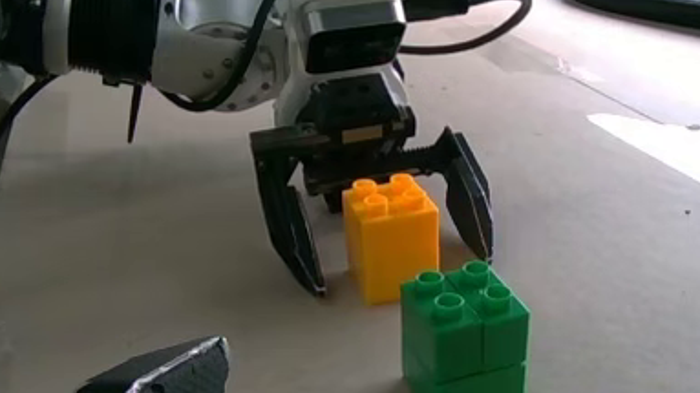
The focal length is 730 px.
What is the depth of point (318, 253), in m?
0.322
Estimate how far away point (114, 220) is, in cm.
35.1
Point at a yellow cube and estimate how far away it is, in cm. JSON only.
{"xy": [390, 220], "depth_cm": 27.2}
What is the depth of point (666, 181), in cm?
38.1
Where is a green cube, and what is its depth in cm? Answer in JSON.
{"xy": [505, 317], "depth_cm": 21.6}
